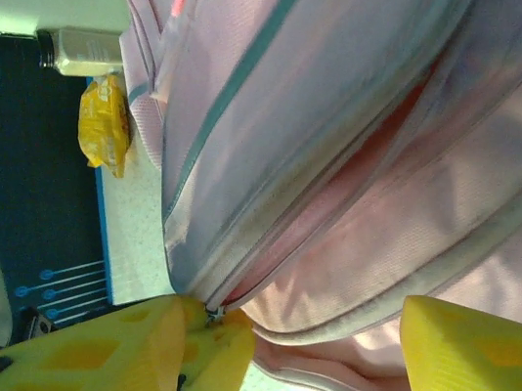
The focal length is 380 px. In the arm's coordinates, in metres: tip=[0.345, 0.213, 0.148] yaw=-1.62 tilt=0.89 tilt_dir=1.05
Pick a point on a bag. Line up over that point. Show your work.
Bag: at (462, 194)
Going straight down, the gripper lands at: (420, 260)
Offset right in the picture ≈ 0.012 m
Offset up in the picture ≈ 0.025 m
Picture right, in the arm's axes = (cos(yaw), sin(yaw)) = (cos(-1.62), sin(-1.62)) = (-0.049, -0.999)
Picture up, in the arm's axes = (-sin(yaw), cos(yaw)) = (0.999, -0.049)
Move = offset right * picture right + offset up * picture up = 0.012 * (-0.049, -0.999) + 0.025 * (0.999, -0.049) = (0.024, -0.013) m
Target = tip + move = (0.345, 0.213) + (0.024, -0.013) = (0.369, 0.200) m
Distance to move = sqrt(0.024^2 + (-0.013)^2) = 0.027 m
Lined up before the move (within 0.02 m)? 0.027 >= 0.02, so no
